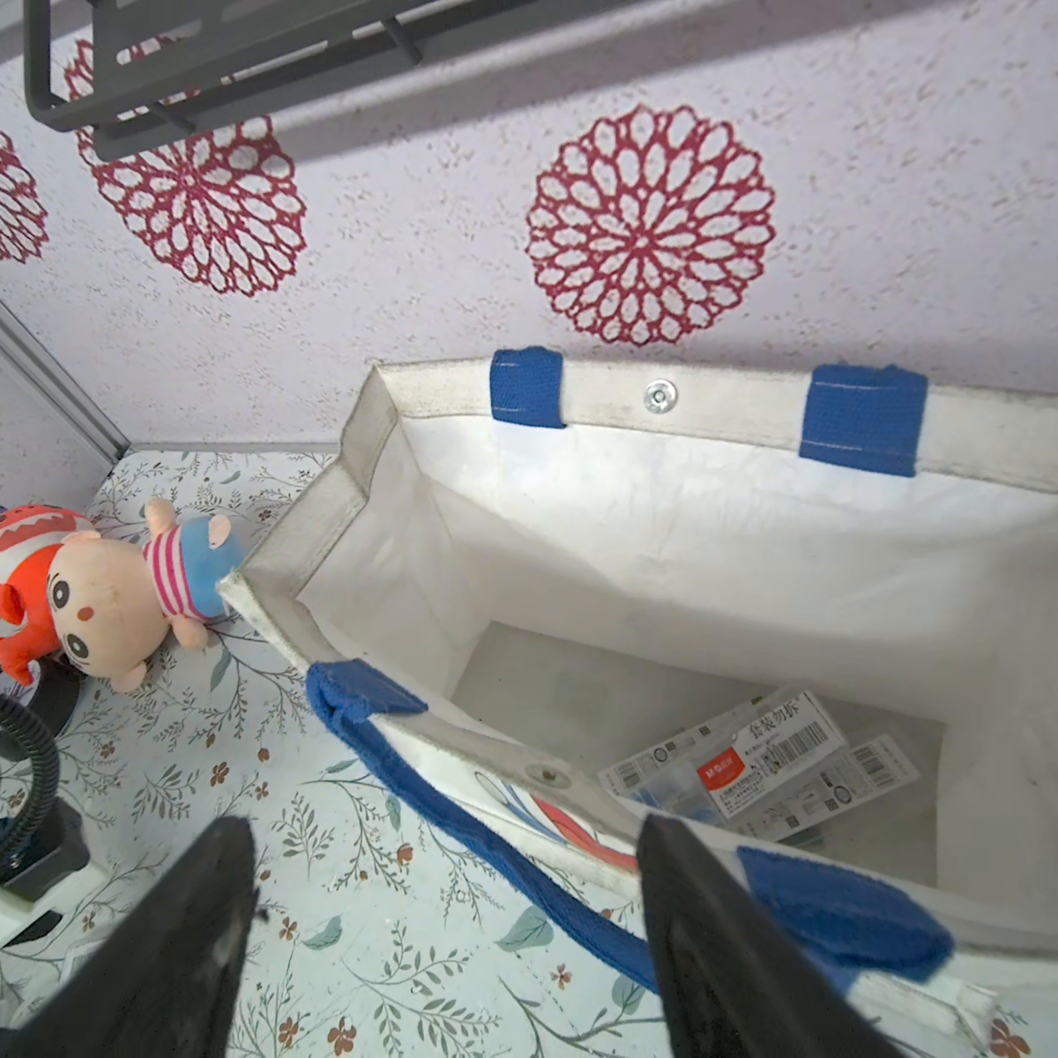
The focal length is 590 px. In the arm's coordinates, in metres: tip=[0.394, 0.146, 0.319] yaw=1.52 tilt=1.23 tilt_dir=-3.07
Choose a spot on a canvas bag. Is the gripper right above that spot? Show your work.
Canvas bag: at (909, 545)
Where the gripper would land: (642, 1028)
Offset right in the image ≈ 0.145 m
Offset up in the image ≈ 0.123 m
Image right, in the arm's axes = (cos(yaw), sin(yaw)) = (cos(1.52), sin(1.52)) = (0.051, 0.999)
Image up, in the arm's axes = (-sin(yaw), cos(yaw)) = (-0.999, 0.051)
Move = offset right * image right + offset up * image up = 0.145 * (0.051, 0.999) + 0.123 * (-0.999, 0.051) = (-0.115, 0.151) m
New position = tip + move = (0.394, 0.146) + (-0.115, 0.151) = (0.279, 0.297) m
Length of the move = sqrt((-0.115)^2 + 0.151^2) = 0.190 m
Lined up (within 0.02 m)? 0.190 >= 0.02, so no
